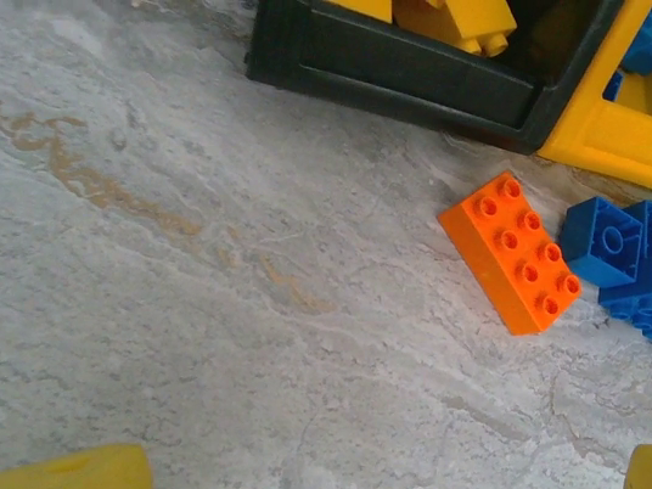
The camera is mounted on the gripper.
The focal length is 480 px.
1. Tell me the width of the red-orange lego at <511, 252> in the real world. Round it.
4 centimeters
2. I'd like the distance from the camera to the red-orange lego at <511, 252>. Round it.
19 centimeters
